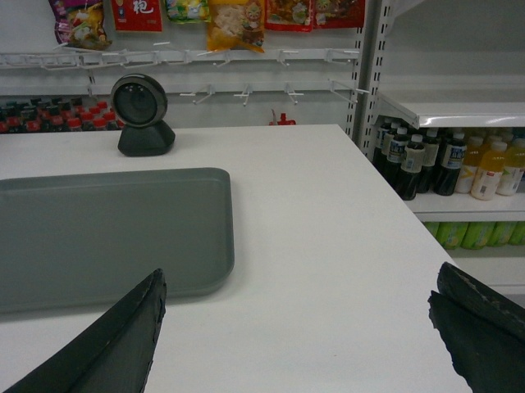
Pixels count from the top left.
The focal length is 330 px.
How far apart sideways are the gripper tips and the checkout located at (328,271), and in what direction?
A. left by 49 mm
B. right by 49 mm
B
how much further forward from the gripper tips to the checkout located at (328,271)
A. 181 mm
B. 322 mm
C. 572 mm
A
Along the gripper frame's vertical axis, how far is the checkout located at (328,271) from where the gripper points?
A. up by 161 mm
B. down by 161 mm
B
